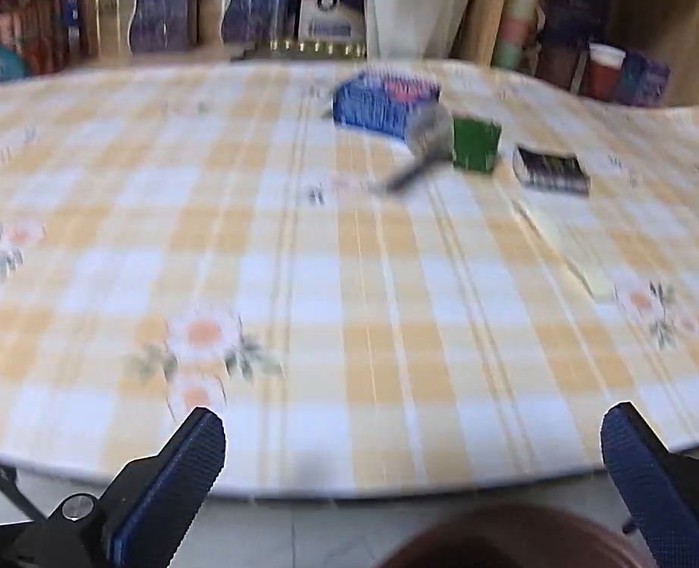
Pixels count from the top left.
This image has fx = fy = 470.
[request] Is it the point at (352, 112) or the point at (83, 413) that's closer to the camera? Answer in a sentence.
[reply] For the point at (352, 112) versus the point at (83, 413), closer to the camera is the point at (83, 413).
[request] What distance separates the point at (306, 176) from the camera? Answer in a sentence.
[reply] The point at (306, 176) appears at a camera distance of 34.7 centimetres.
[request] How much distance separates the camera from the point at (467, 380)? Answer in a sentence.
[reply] The distance from the camera to the point at (467, 380) comes out to 21.4 centimetres.
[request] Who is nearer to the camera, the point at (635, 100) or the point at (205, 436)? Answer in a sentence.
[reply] For the point at (635, 100) versus the point at (205, 436), closer to the camera is the point at (205, 436).
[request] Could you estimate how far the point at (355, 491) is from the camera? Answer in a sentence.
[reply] From where the picture was taken, the point at (355, 491) is about 17.0 centimetres away.
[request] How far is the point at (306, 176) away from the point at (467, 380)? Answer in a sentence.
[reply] Measured in 3D, the distance from the point at (306, 176) to the point at (467, 380) is 20.4 centimetres.
